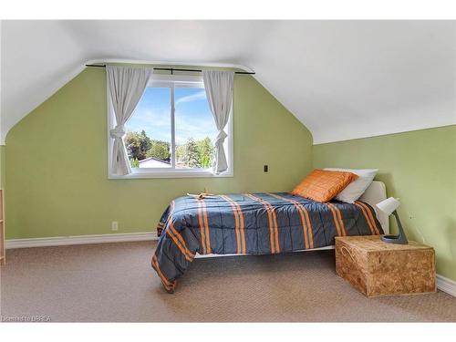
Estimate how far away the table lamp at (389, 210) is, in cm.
229.3
